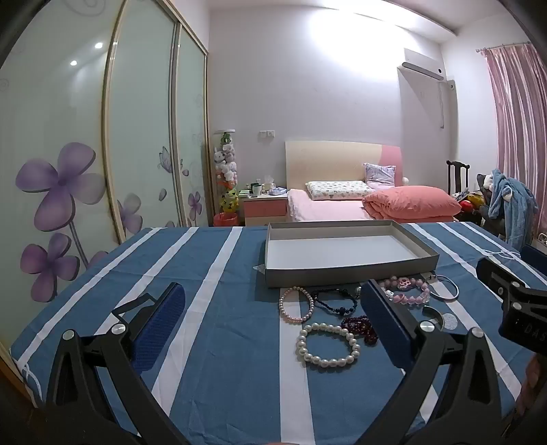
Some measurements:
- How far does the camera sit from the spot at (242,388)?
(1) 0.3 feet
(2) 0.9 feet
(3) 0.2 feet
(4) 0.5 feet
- (4)
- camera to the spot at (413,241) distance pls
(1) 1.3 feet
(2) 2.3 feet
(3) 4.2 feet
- (1)
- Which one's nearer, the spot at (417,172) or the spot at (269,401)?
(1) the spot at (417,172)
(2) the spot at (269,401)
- (2)
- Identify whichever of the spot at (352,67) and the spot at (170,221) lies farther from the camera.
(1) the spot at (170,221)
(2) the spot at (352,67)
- (2)
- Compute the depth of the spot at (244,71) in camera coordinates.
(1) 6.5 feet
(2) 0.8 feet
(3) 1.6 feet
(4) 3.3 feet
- (1)
